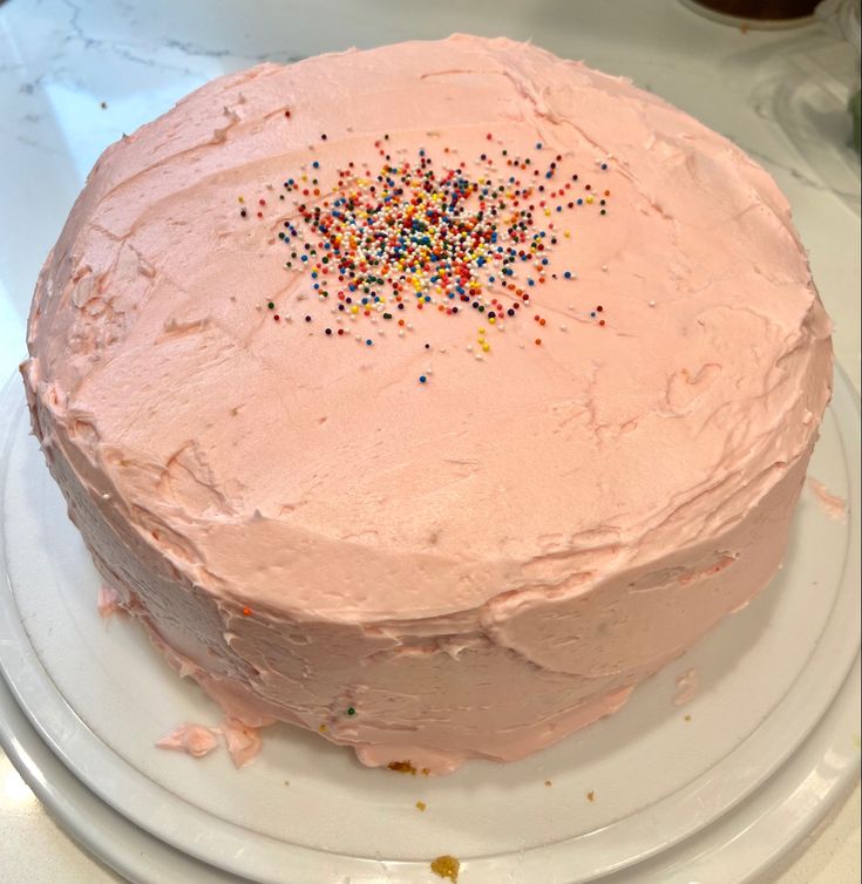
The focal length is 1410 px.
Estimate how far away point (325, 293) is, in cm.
42.2
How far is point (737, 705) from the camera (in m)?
0.47
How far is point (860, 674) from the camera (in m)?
0.49
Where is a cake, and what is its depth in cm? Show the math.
Location: (427, 393)
Endpoints: (28, 387), (826, 399)
Span in pixels = √((826 − 28)² + (399 − 387)²) = 798 px
True span ≈ 23.5 cm
Depth = focal length × true span / span in pixels = 1410 × 23.5 / 798 = 41.5 cm
